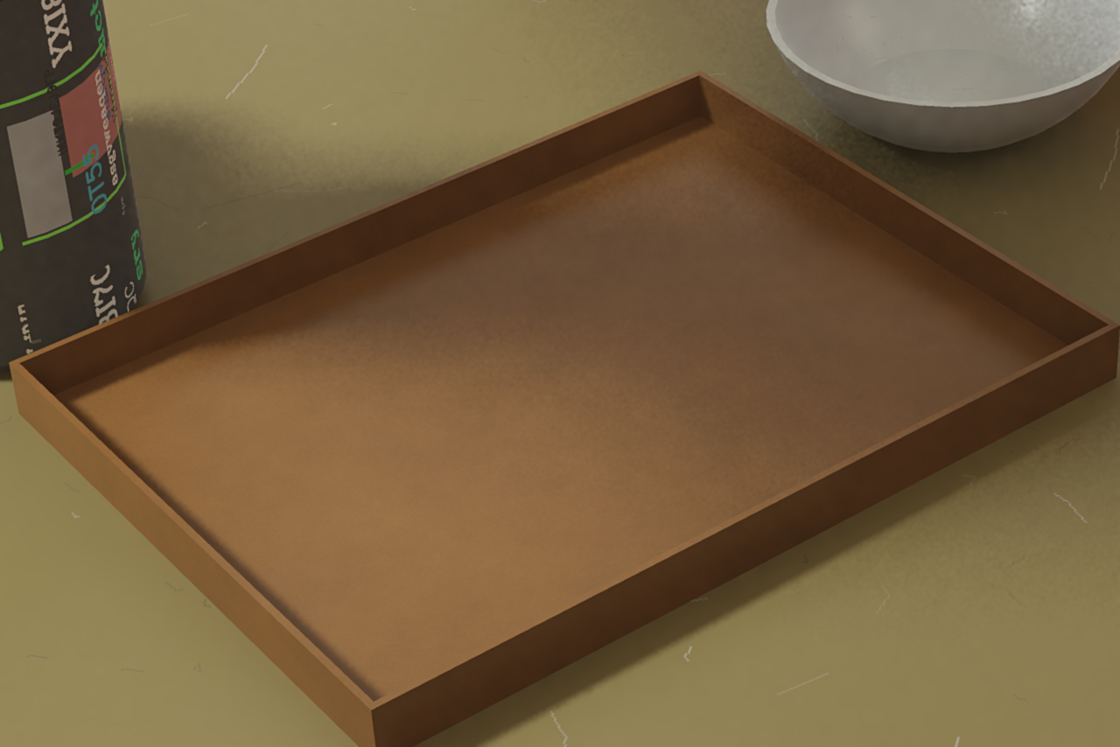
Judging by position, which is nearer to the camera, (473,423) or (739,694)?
(739,694)

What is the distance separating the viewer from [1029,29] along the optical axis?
3.394ft

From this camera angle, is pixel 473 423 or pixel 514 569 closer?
pixel 514 569

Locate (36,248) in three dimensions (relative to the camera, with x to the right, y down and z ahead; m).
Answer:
(-0.158, -0.038, 0.893)

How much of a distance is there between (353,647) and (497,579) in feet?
0.15

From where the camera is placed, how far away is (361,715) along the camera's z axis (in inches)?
29.99

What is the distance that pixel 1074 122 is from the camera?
1006mm

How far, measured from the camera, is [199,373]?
35.76 inches

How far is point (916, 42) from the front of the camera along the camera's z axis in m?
1.04

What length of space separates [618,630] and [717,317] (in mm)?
150

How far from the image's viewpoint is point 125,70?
1.07 metres

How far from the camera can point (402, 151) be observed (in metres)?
1.01

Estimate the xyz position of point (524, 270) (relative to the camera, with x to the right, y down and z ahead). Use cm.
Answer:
(-1.1, -3.3, 94.5)

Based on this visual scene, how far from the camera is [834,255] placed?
0.94 metres

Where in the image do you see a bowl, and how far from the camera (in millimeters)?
(949, 65), 1033 millimeters

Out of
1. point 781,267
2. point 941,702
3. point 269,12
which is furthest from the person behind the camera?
point 269,12

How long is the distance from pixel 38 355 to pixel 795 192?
0.833ft

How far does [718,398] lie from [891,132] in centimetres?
13.7
